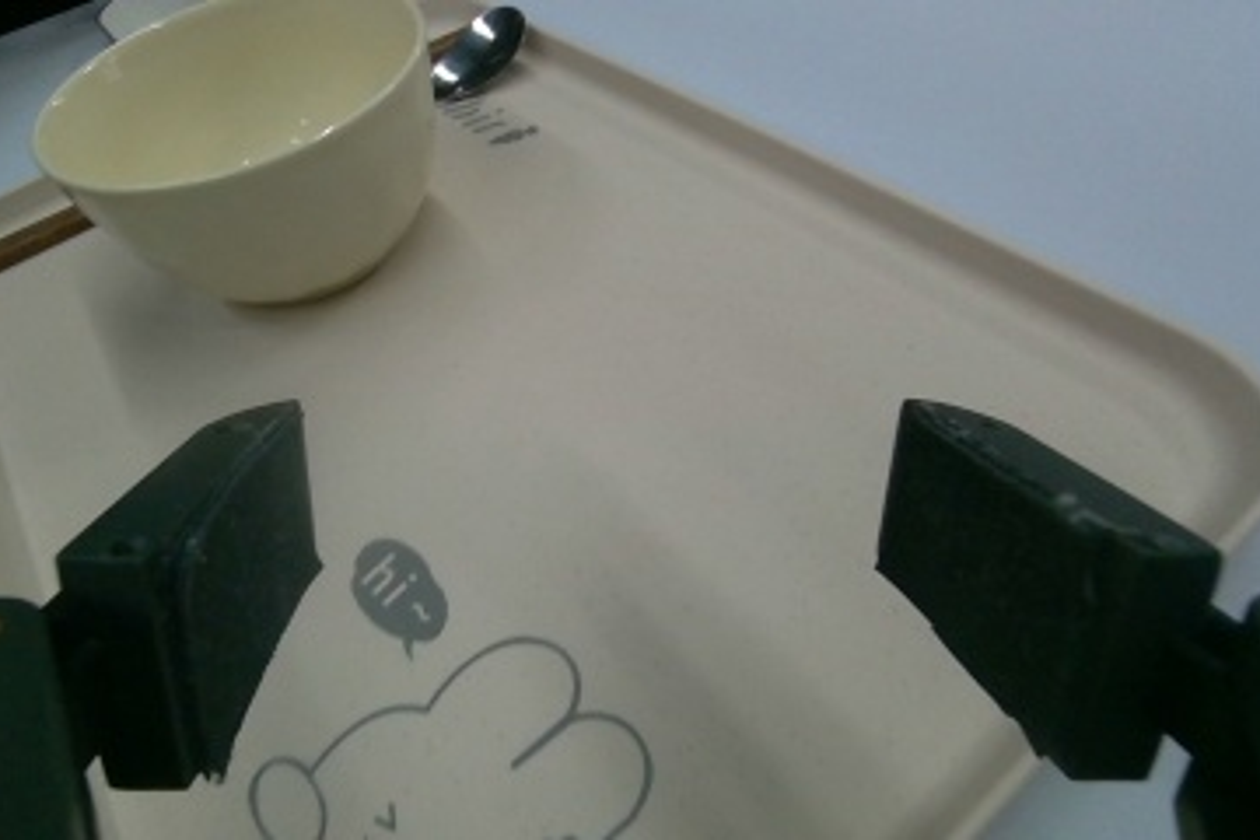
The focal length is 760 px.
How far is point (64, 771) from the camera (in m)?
0.050
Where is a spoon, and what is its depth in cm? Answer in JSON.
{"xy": [470, 54], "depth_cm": 32.1}
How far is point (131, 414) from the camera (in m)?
0.237
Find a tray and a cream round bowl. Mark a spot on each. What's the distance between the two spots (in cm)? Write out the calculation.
Tray: at (603, 383), depth ≈ 21.4 cm
Cream round bowl: at (232, 138), depth ≈ 28.2 cm
Offset across the image ≈ 16.4 cm
Depth offset = 28.2 - 21.4 = 6.8 cm
Distance = sqrt(offset across the image^2 + depth offset^2) = sqrt(16.4^2 + 6.8^2) = 17.8 cm
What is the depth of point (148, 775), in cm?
6.8
